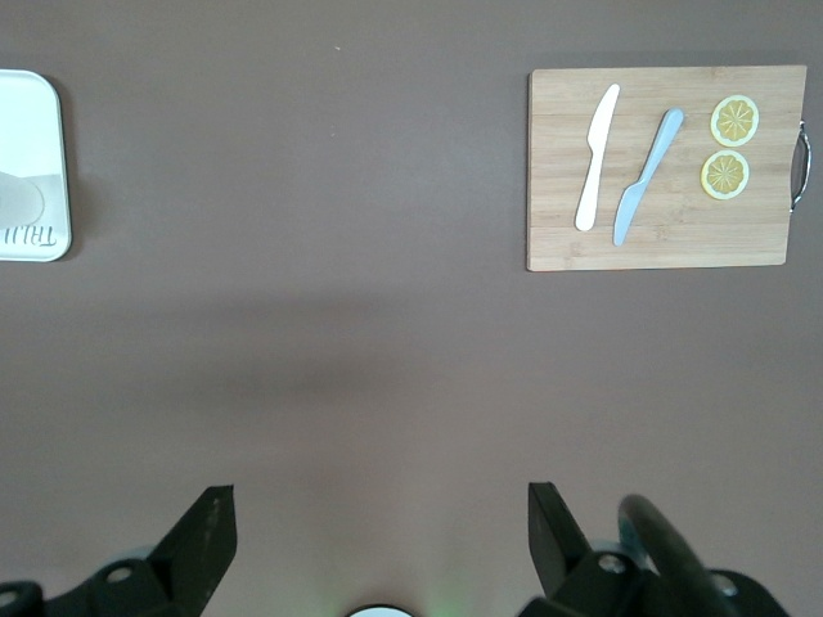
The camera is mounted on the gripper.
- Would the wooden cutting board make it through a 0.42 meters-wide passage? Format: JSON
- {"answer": true}
